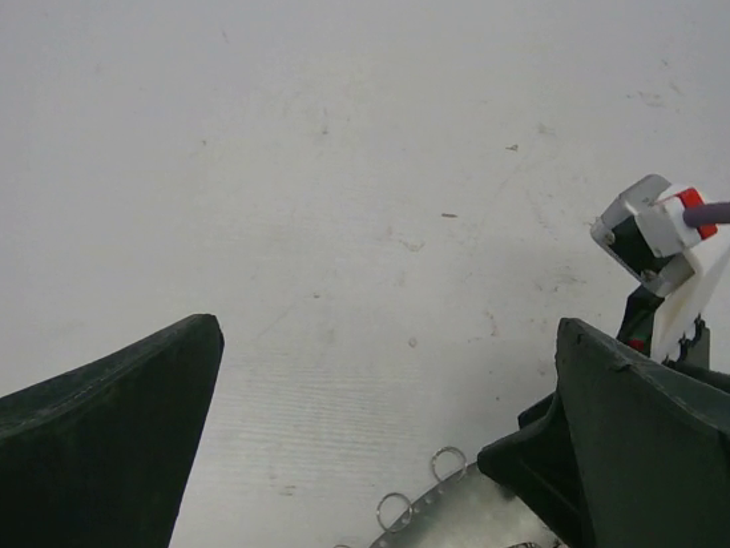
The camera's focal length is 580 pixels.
<question>What lateral correction lines the TCP up with the thin curved metal plate at (x=470, y=520), in millimeters? No need to be exact. Write numbers in words.</question>
<answer>Right: forty-five millimetres</answer>
<question>I want to know how far the thin curved metal plate at (x=470, y=520) is from the camera. Measure in millimeters. No need to be exact. Write numbers in words.</question>
<answer>Three hundred sixty-four millimetres</answer>
